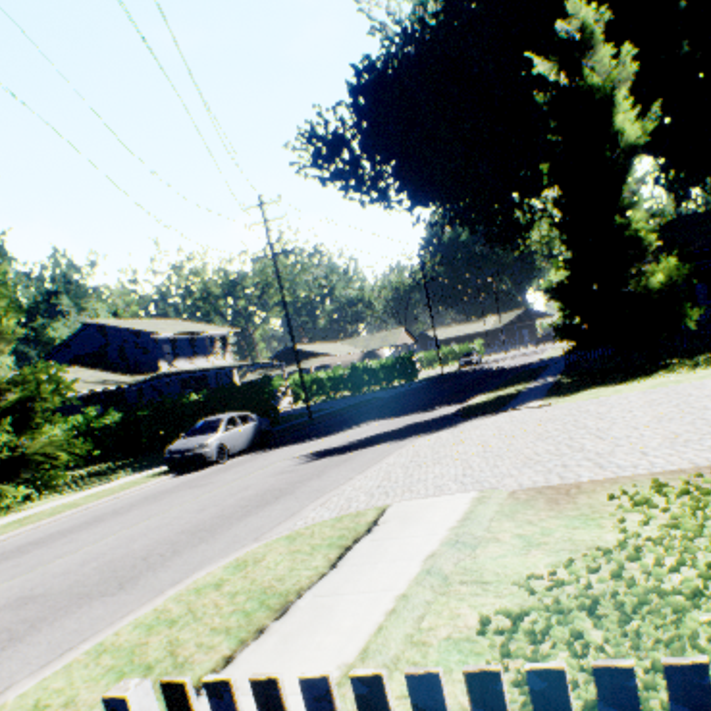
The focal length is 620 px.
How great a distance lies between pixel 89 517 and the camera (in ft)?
52.4

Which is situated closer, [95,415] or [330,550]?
[330,550]

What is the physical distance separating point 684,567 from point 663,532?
0.81 meters

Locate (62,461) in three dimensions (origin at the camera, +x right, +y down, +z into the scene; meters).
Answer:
(-10.59, 4.07, 23.37)

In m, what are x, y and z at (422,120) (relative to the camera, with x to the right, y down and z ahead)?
(5.10, -16.15, 46.72)

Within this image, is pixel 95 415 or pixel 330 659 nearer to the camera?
pixel 330 659

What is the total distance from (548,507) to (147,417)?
32133mm

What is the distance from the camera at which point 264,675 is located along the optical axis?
2040mm

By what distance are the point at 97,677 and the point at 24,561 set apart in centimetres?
780

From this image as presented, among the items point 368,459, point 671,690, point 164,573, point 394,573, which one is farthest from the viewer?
point 368,459

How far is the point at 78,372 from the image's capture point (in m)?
47.3

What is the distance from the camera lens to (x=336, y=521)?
915 cm

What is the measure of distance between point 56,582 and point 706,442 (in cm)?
1050

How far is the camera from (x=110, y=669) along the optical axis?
5.39 metres

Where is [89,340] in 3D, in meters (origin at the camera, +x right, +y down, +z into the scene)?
(-21.04, -0.69, 52.76)

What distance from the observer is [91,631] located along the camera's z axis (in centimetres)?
695

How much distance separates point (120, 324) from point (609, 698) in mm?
54021

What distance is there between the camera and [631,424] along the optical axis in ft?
40.5

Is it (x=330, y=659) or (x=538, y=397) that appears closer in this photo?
(x=330, y=659)

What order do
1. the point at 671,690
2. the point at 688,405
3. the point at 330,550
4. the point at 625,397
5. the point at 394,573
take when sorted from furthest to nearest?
the point at 625,397 → the point at 688,405 → the point at 330,550 → the point at 394,573 → the point at 671,690

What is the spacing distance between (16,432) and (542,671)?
75.9 feet

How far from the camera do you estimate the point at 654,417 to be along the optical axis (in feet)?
41.5

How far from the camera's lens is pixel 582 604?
4526 mm
